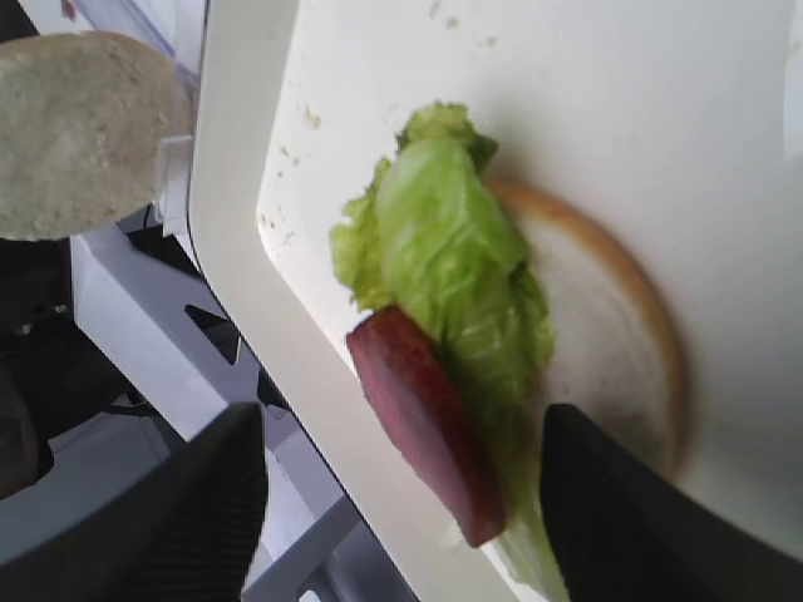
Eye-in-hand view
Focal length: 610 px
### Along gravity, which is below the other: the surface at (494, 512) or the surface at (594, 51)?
the surface at (594, 51)

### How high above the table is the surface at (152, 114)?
20 millimetres

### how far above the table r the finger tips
50 millimetres

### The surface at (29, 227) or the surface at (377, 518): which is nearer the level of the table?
the surface at (377, 518)

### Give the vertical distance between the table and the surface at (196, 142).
23 millimetres

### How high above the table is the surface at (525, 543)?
23 millimetres

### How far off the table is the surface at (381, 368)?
36 millimetres

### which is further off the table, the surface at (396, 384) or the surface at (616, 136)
the surface at (396, 384)

